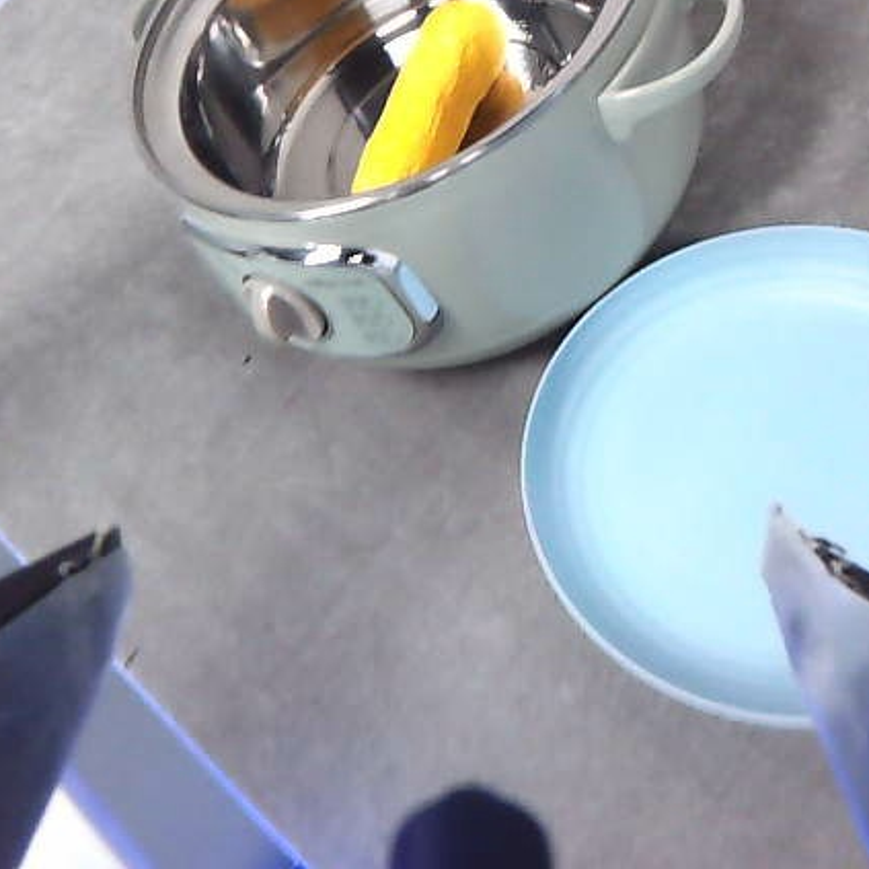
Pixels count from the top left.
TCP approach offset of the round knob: 0.252 m.
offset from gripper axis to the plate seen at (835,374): 0.153 m right, 0.064 m down.
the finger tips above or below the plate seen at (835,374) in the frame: Below.
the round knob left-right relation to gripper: Left.
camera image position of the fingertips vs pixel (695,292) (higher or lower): Lower.
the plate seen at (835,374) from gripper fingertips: 0.286 m.
